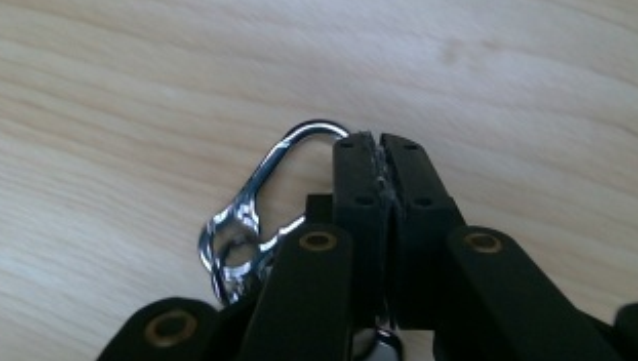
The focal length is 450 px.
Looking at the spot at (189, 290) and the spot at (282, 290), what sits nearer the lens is the spot at (282, 290).
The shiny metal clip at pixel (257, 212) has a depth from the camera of 11.2 centimetres.
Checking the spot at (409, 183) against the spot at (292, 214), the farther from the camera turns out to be the spot at (292, 214).
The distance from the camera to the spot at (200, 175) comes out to 11.1 centimetres.
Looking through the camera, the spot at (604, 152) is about 11.9 centimetres away.
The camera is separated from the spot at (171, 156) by 11.1 centimetres.
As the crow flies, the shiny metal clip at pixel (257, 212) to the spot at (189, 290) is 2.5 centimetres.
